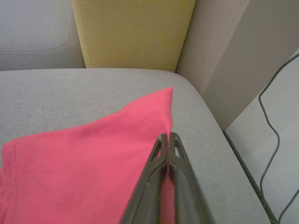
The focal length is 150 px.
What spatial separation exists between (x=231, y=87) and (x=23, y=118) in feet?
1.709

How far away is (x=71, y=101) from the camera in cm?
32.5

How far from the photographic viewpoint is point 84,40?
43.8 centimetres

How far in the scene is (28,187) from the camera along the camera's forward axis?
0.636 ft

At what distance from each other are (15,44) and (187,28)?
51.6 centimetres

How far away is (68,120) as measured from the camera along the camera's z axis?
0.957 ft

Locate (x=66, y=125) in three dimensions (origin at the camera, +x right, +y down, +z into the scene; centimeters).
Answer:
(-14.4, 2.4, 28.3)

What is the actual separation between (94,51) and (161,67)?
0.726 feet

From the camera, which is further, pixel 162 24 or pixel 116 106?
pixel 162 24

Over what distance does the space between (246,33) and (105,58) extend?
1.268 feet

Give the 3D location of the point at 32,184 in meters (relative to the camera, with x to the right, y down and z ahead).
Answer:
(-0.139, 0.087, 0.195)

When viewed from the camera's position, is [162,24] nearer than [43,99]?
No

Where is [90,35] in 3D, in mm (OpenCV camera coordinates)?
(-156, -204, 423)

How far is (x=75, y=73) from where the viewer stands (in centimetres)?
39.3

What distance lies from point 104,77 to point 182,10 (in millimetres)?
279

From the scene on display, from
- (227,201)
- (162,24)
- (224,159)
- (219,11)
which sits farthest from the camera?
(162,24)

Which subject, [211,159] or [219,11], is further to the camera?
[219,11]

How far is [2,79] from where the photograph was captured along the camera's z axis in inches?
13.57

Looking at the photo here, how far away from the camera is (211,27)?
1.246ft

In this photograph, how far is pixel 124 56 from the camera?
48.5cm

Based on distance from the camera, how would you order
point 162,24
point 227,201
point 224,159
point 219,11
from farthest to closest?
point 162,24
point 219,11
point 224,159
point 227,201

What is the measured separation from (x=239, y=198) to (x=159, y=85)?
30.3 cm

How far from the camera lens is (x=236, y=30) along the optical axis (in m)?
0.326
